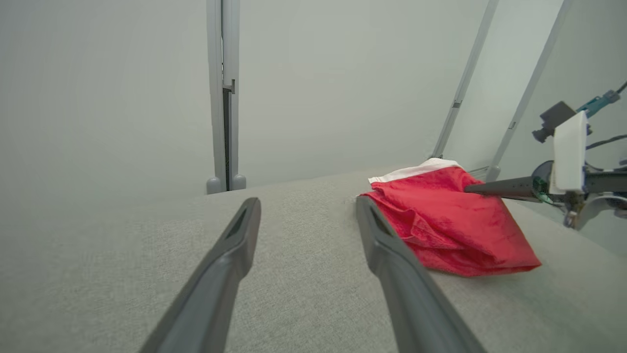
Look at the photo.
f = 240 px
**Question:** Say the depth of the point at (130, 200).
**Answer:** 58.6 cm

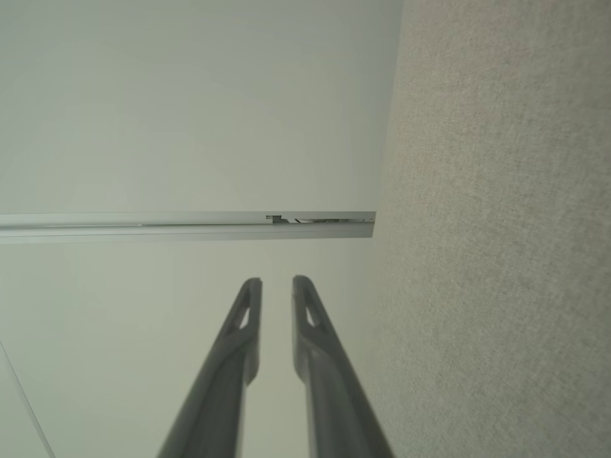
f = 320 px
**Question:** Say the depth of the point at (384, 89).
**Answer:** 65.7 cm

